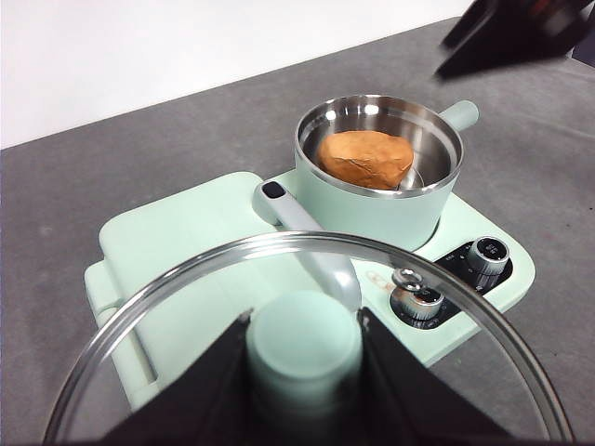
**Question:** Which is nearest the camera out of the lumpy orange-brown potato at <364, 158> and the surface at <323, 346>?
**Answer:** The surface at <323, 346>

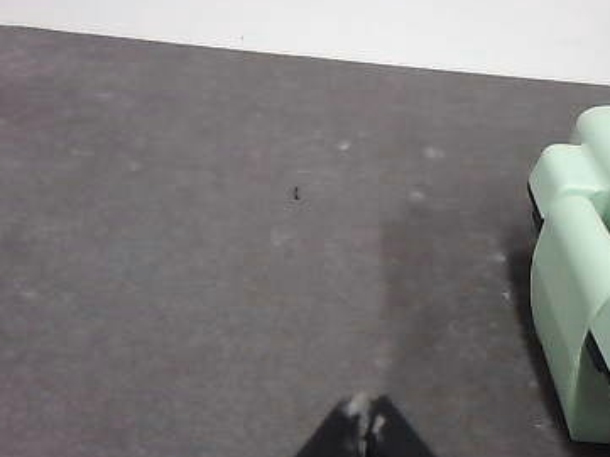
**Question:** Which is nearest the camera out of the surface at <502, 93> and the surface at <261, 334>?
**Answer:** The surface at <261, 334>

